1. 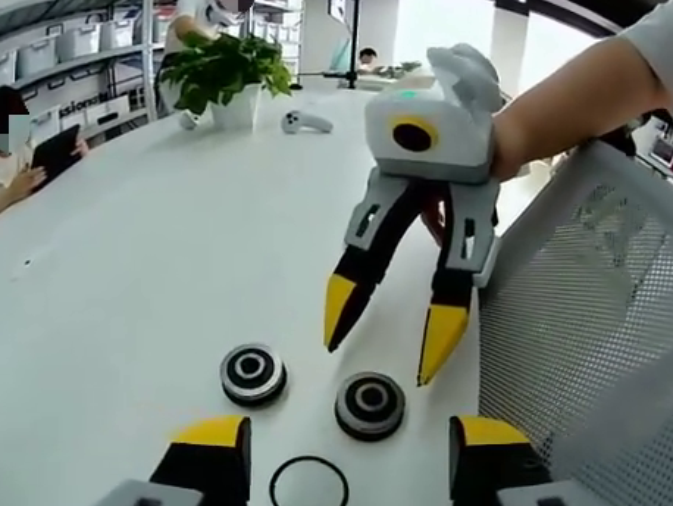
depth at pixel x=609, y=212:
18.2 cm
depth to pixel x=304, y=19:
419.5 cm
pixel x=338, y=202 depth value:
42.0 cm
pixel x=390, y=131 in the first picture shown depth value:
16.6 cm
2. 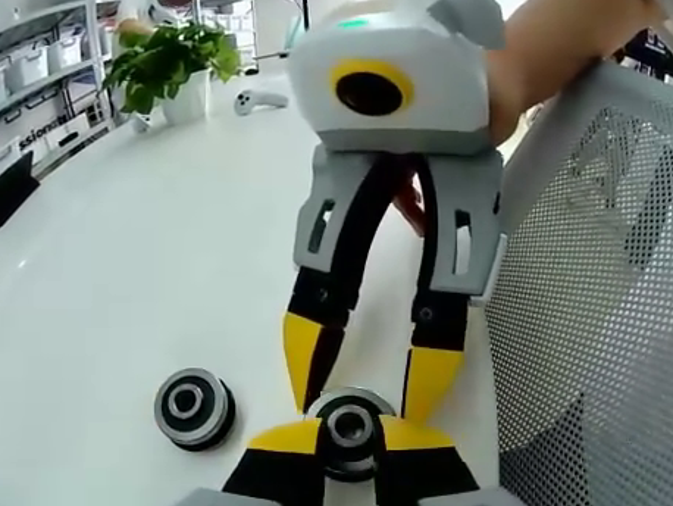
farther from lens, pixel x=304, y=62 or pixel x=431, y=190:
pixel x=431, y=190
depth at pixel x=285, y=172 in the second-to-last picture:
50.4 cm
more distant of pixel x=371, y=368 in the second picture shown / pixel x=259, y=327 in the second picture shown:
pixel x=259, y=327 in the second picture shown
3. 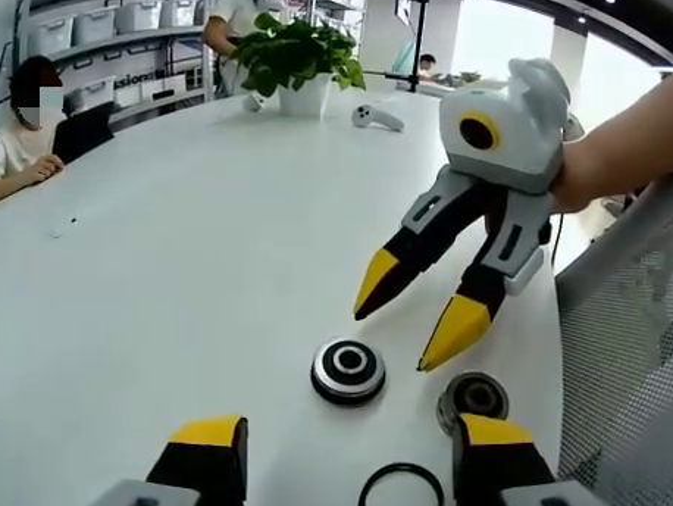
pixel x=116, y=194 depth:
39.5 cm
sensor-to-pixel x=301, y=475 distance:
13.1 cm
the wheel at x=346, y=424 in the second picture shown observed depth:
12.3 cm
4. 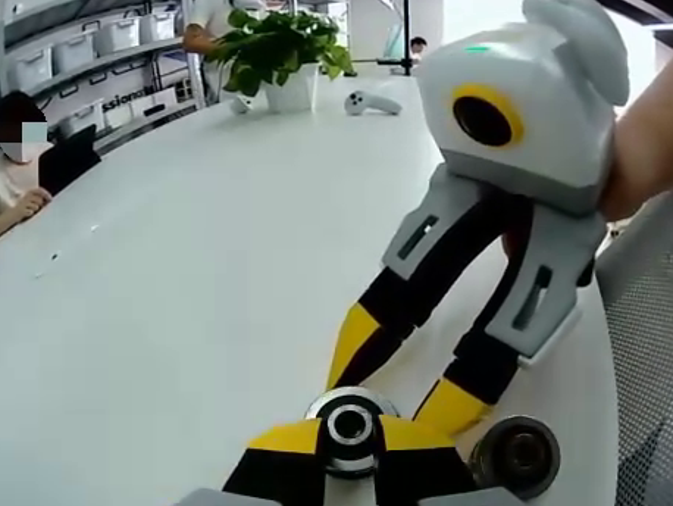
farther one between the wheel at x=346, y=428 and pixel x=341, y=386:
pixel x=341, y=386
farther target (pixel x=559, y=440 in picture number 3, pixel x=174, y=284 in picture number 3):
pixel x=174, y=284 in picture number 3
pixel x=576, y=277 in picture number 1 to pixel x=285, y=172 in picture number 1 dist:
44.1 cm
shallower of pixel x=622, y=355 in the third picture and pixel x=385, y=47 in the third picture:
pixel x=622, y=355 in the third picture
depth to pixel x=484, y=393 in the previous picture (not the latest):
15.3 cm
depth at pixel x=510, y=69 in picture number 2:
14.9 cm
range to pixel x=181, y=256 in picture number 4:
26.2 cm
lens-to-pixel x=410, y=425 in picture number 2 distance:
9.5 cm
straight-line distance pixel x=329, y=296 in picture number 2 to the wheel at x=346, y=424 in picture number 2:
5.9 cm
